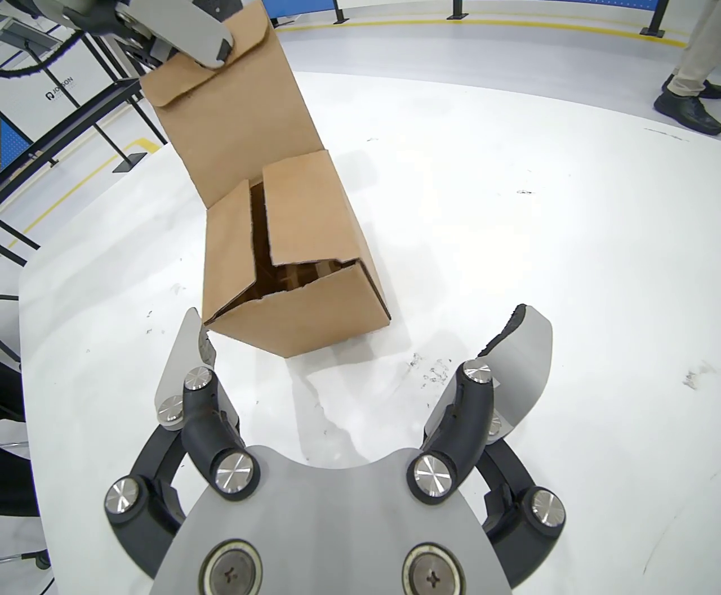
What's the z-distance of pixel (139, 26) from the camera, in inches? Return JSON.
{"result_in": 5.2}
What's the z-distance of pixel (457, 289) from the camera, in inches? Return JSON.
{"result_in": 7.3}
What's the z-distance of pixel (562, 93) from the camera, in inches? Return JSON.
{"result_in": 48.6}
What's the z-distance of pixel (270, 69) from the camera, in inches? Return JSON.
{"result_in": 5.3}
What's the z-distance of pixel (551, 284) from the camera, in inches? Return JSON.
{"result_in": 6.6}
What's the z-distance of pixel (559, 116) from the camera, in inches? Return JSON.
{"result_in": 9.7}
